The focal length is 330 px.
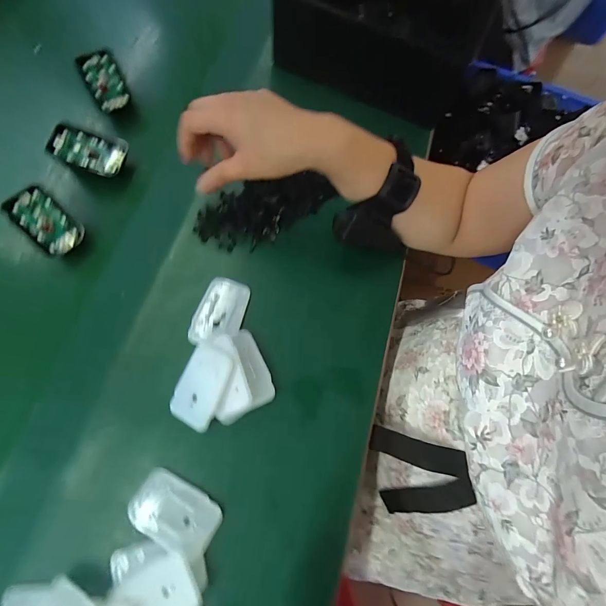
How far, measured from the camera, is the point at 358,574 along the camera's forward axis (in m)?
0.40

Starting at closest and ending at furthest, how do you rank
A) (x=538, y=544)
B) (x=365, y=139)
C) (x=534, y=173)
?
(x=538, y=544)
(x=534, y=173)
(x=365, y=139)

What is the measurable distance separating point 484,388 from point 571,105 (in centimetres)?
73.0

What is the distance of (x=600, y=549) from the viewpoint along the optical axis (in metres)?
0.15

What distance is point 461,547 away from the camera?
12.69 inches

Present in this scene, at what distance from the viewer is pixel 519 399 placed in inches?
8.80

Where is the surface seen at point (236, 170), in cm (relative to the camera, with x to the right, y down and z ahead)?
(-5.8, -11.5, 28.6)

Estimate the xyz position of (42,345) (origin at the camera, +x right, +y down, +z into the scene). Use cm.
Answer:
(-51.5, 8.5, 64.9)

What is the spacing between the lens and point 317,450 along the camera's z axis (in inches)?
11.87

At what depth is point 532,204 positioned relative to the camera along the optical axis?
256 mm

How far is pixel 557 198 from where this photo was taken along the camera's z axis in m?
0.21

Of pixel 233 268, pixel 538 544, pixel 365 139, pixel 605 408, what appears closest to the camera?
pixel 605 408

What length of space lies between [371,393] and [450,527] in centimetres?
14.6

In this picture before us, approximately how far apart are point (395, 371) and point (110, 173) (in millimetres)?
383

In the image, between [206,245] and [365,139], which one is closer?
[365,139]

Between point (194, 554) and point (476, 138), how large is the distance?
732mm

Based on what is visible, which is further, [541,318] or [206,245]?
[206,245]

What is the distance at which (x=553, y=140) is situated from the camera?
239 mm

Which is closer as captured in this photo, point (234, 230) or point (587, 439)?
point (587, 439)

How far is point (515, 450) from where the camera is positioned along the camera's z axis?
21.7 centimetres

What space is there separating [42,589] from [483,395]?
36.1cm

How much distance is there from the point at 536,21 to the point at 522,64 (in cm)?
8.9

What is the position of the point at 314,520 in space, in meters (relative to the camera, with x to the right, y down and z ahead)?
(0.009, 0.177, 0.268)
